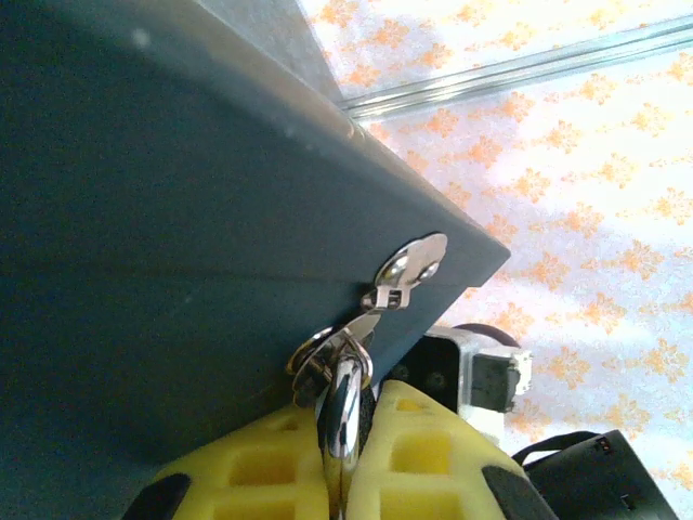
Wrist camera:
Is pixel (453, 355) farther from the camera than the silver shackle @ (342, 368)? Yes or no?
yes
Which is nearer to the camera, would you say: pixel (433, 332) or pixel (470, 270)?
pixel (470, 270)
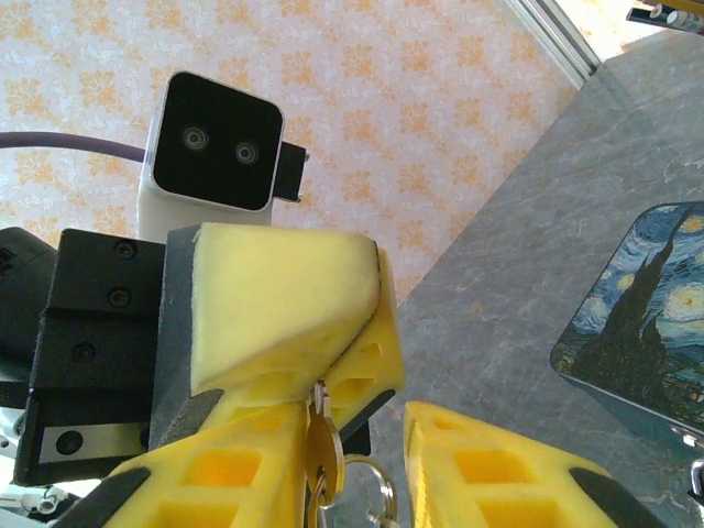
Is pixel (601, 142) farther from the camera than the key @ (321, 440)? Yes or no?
yes
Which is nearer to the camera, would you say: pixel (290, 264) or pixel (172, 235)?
pixel (290, 264)
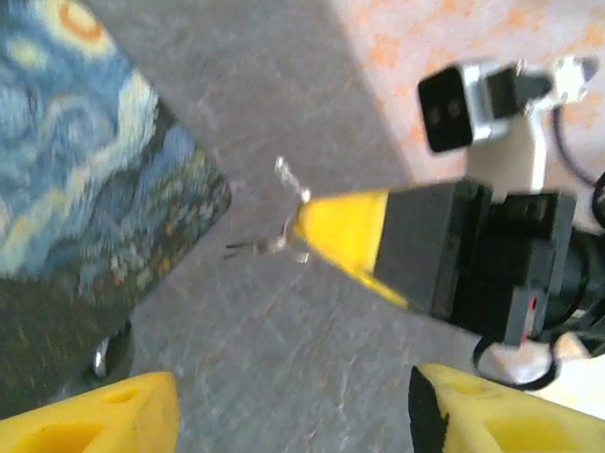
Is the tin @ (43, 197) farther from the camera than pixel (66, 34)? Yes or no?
no
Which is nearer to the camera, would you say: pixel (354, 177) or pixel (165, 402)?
pixel (165, 402)
